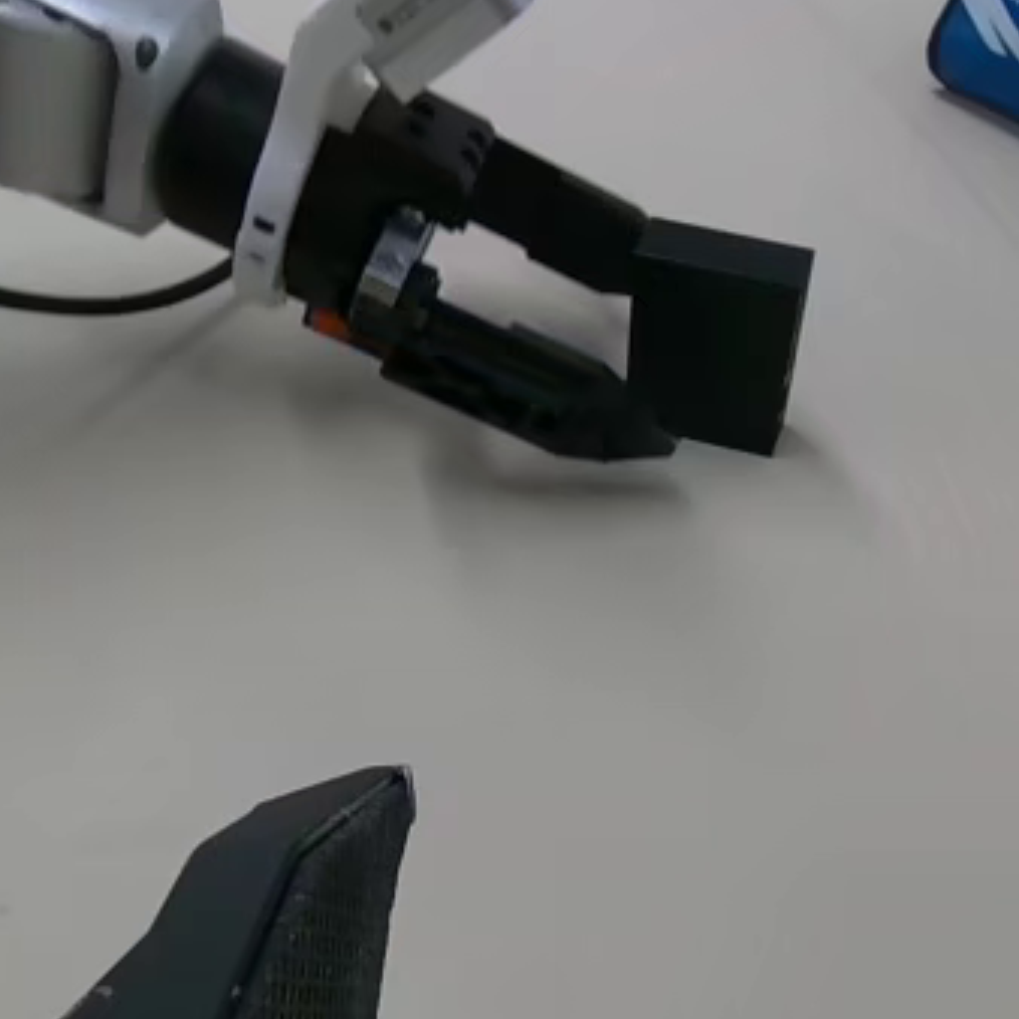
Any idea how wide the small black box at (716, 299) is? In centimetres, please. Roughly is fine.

around 4 cm

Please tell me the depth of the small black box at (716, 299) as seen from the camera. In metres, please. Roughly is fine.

around 0.29 m

